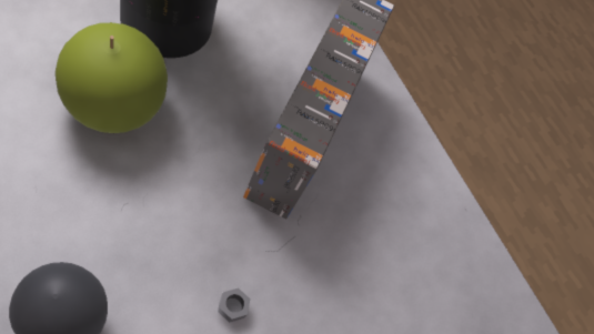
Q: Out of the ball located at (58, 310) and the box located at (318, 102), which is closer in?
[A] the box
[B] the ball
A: [B] the ball
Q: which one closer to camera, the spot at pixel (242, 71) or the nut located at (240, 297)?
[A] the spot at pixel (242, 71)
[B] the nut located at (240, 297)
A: [B] the nut located at (240, 297)
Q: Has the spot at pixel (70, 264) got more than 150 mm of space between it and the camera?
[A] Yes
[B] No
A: [A] Yes
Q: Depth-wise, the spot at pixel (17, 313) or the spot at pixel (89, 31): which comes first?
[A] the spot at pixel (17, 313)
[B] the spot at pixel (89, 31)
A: [A] the spot at pixel (17, 313)
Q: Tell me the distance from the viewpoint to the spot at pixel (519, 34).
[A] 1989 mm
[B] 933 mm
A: [A] 1989 mm
